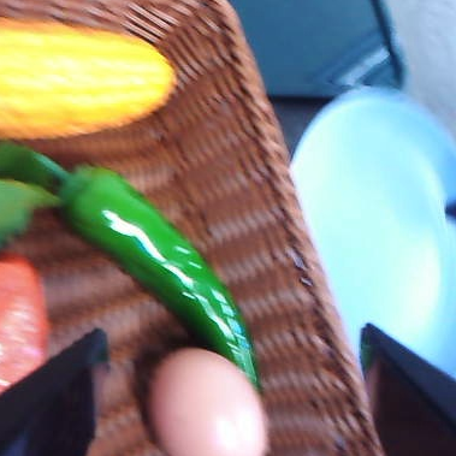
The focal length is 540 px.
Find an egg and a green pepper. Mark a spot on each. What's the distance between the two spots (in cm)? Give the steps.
Egg: at (206, 410), depth: about 22.1 cm
Green pepper: at (104, 208), depth: about 22.6 cm
Offset in the image plane: about 9.2 cm
Depth offset = 22.6 - 22.1 = 0.5 cm
Distance = sqrt(offset in the image plane^2 + depth offset^2) = sqrt(9.2^2 + 0.5^2) = 9.2 cm
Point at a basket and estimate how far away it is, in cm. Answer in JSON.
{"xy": [208, 155], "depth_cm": 28.4}
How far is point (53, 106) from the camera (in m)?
0.217
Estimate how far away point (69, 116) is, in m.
0.226
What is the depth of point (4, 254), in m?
0.200
